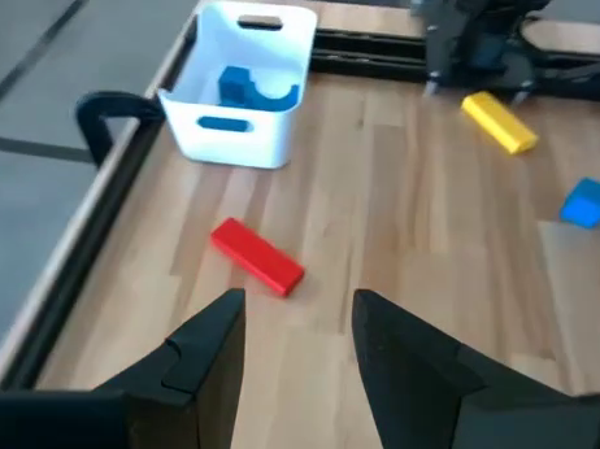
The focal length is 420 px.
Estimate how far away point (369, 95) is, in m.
0.524
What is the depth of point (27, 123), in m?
1.811
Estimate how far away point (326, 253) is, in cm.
39.2
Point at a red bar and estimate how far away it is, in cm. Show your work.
Pixel: (255, 254)
Endpoints: (217, 227), (295, 283)
Size in the image = √((295 − 217)² + (283 − 227)²) = 96 px
Real size ≈ 9.1 cm
Distance = focal length × real size / size in the image = 420 × 9.1 / 96 = 39.8 cm
